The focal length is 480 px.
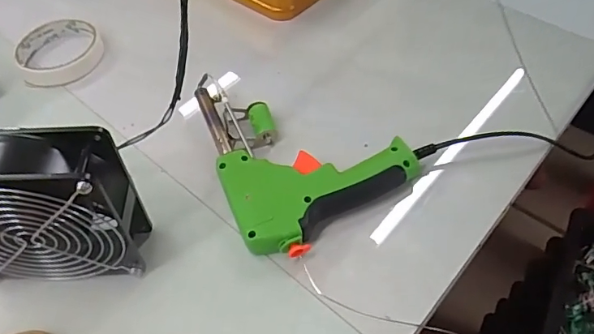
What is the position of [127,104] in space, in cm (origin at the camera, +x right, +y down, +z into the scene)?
(-16.4, -6.1, 46.2)

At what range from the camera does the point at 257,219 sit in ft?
1.16

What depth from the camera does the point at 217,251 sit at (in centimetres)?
35.6

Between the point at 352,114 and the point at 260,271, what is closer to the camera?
the point at 260,271

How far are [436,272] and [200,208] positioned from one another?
18.8cm

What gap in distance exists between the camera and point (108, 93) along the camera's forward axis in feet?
1.55

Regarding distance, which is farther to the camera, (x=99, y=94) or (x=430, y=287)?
(x=99, y=94)

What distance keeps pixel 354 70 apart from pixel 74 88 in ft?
0.92

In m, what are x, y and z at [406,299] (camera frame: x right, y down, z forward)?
(0.076, 0.092, 0.333)

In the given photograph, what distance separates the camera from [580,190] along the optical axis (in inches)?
49.93

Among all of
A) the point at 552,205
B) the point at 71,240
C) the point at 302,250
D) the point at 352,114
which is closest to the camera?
the point at 71,240

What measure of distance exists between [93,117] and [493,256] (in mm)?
1004

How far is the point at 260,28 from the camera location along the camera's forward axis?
0.52 m

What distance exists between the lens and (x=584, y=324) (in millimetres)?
642

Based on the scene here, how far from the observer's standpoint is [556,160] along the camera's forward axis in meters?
1.35

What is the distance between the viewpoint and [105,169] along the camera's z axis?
0.31 m

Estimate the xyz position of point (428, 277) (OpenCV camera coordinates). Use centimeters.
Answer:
(9.4, 7.9, 34.4)

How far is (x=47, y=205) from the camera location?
291 mm

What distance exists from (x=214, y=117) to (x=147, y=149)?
70 millimetres

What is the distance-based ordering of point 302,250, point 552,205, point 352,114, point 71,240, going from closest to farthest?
point 71,240 < point 302,250 < point 352,114 < point 552,205

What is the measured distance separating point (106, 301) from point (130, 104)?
7.90 inches

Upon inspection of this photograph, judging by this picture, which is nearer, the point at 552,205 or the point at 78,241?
the point at 78,241

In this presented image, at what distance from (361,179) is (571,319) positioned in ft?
1.52
